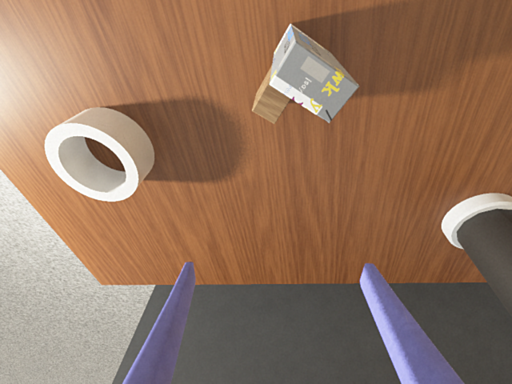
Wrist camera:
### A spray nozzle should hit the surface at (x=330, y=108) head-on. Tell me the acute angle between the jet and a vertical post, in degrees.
~0 deg

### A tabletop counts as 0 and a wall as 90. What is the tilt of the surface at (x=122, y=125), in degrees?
~90 deg

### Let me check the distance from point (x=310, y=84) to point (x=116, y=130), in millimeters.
~223 millimetres

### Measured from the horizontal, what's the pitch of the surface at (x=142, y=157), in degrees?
~90 deg

